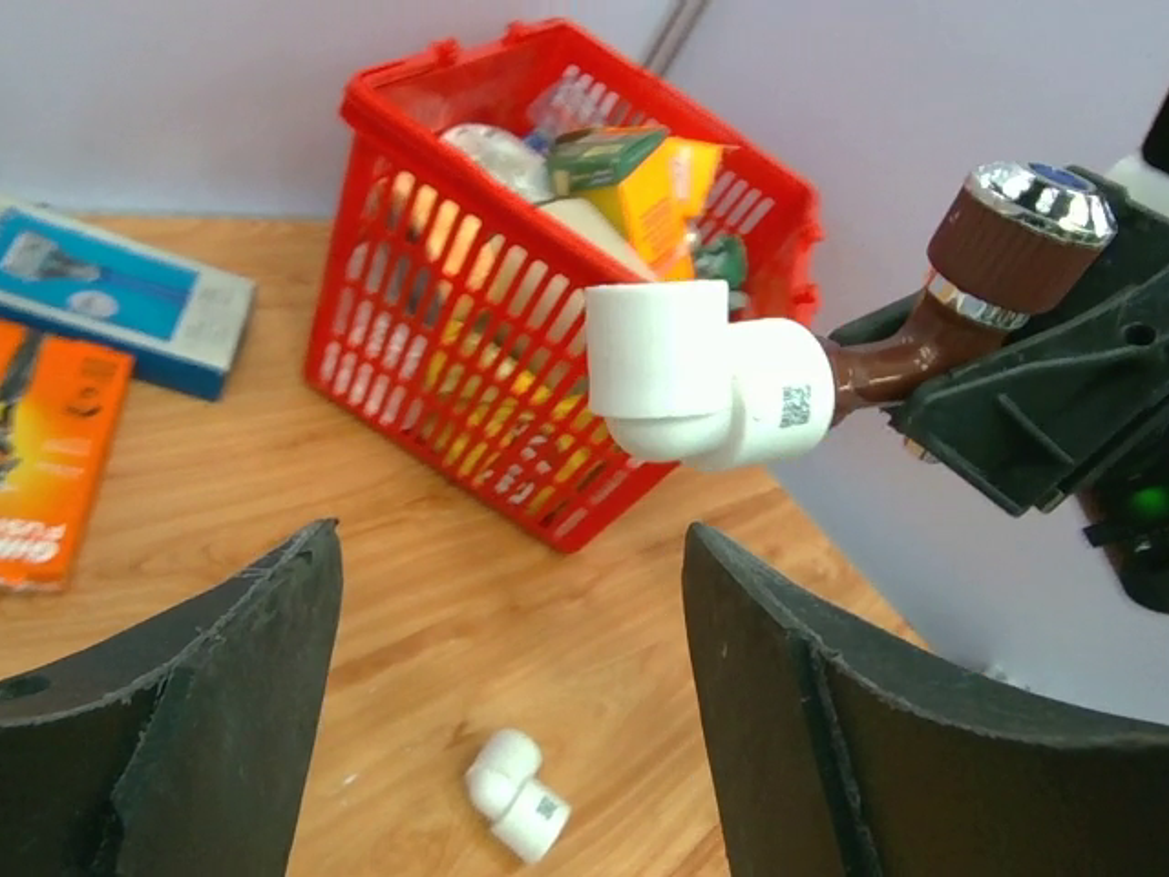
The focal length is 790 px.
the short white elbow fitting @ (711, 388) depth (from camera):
178 mm.
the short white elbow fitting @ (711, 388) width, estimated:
62 mm.
